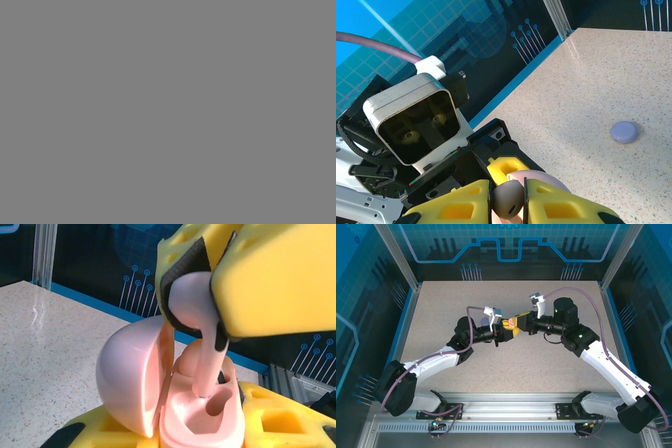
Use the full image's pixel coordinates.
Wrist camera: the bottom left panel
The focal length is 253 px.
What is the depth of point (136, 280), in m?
0.724
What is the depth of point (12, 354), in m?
0.458
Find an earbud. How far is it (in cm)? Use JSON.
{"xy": [194, 302], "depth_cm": 5.9}
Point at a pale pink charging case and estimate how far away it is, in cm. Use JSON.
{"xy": [197, 418], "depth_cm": 6.4}
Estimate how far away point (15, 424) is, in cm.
35.0
